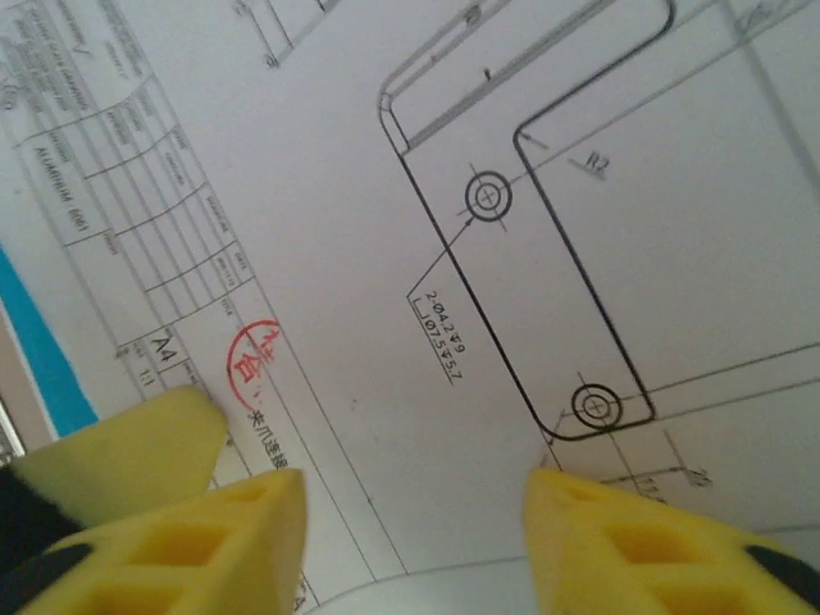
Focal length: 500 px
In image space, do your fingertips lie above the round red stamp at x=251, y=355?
no

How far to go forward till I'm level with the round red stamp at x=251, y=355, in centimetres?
3.9

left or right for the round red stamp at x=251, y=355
left

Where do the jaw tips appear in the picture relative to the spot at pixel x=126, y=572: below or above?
above

